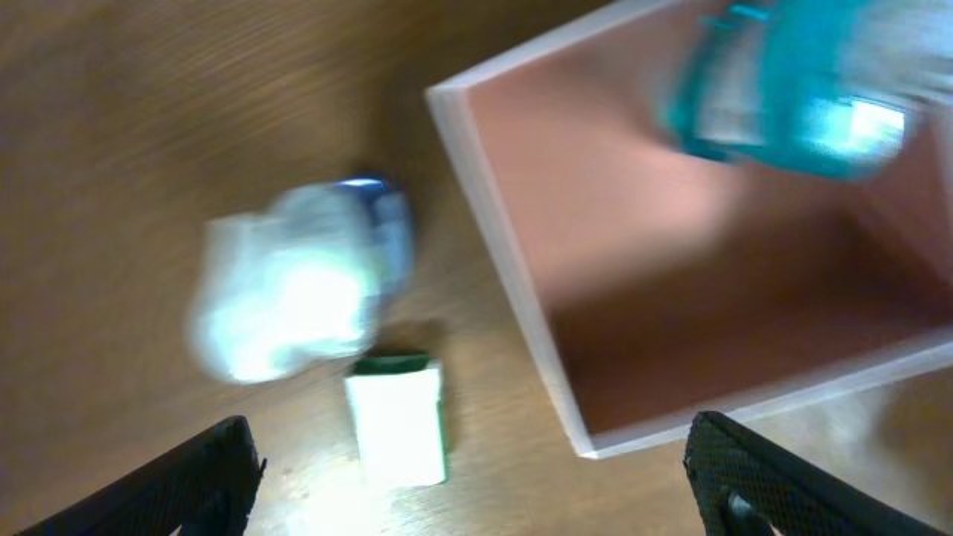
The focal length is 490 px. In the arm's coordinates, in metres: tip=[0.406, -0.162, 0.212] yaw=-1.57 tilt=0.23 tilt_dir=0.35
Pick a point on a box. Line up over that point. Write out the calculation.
Box: at (730, 289)
Spot straight below the gripper: (505, 238)
Error right in the picture ≈ 0.143 m
Error up in the picture ≈ -0.028 m
Picture right, in the arm's axes = (cos(yaw), sin(yaw)) = (cos(-1.57), sin(-1.57)) = (0.001, -1.000)
Picture up, in the arm's axes = (-sin(yaw), cos(yaw)) = (1.000, 0.001)
Move = error right · picture right + error up · picture up = 0.143 · (0.001, -1.000) + (-0.028) · (1.000, 0.001) = (-0.028, -0.143) m
Target = tip + move = (0.406, -0.162) + (-0.028, -0.143) = (0.378, -0.305) m
Distance to move = √((-0.028)² + (-0.143)²) = 0.146 m
Lined up already (within 0.02 m)? 0.146 ≥ 0.02, so no
